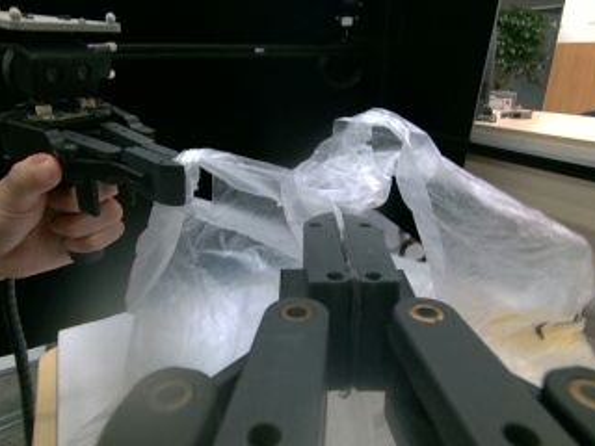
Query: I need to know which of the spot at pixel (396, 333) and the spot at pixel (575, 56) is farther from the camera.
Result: The spot at pixel (575, 56)
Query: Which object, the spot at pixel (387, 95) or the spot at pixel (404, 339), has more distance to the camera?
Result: The spot at pixel (387, 95)
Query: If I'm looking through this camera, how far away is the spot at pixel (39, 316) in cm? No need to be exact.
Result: About 137 cm
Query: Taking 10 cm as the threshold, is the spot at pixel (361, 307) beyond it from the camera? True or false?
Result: False
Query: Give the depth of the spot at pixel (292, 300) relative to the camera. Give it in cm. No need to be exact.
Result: About 7 cm
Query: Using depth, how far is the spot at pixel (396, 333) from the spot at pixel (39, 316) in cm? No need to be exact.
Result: About 160 cm
